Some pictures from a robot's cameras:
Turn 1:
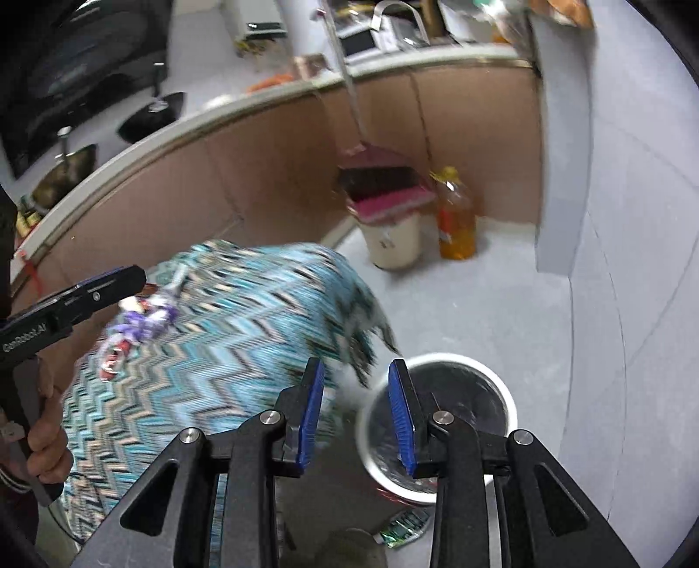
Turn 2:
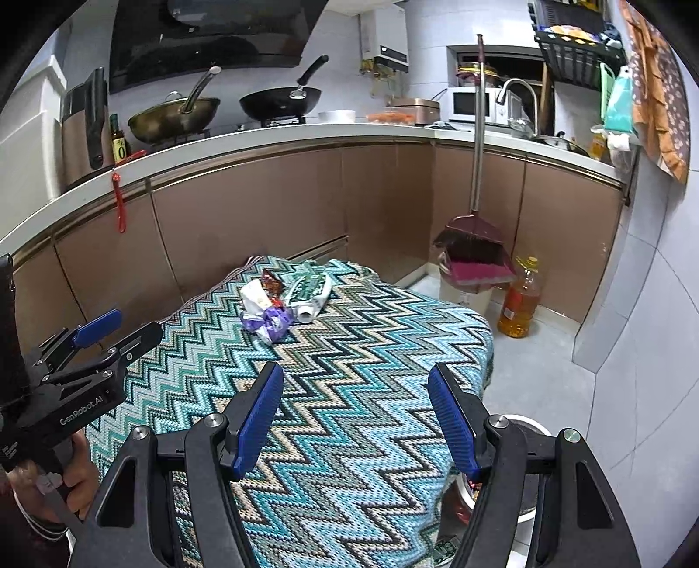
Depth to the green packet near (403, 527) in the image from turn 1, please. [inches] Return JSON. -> {"answer_in": 16}
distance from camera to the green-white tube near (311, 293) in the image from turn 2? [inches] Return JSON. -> {"answer_in": 19}
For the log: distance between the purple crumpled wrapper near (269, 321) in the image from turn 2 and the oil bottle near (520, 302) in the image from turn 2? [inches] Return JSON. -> {"answer_in": 38}
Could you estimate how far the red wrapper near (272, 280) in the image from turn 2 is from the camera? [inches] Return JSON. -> {"answer_in": 20}
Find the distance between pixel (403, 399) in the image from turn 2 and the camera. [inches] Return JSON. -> {"answer_in": 12}
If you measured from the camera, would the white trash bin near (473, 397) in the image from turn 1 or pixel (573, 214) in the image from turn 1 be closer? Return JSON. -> {"answer": "white trash bin near (473, 397) in the image from turn 1"}
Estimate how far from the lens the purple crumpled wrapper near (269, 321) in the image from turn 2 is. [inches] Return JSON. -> {"answer_in": 16}
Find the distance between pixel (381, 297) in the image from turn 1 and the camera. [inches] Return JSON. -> {"answer_in": 38}
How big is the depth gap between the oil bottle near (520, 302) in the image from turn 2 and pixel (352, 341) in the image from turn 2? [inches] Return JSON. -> {"answer_in": 21}
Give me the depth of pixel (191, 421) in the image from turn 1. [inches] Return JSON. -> {"answer_in": 9}
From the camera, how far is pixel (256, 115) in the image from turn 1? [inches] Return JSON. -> {"answer_in": 29}
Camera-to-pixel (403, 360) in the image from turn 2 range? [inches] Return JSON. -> {"answer_in": 15}
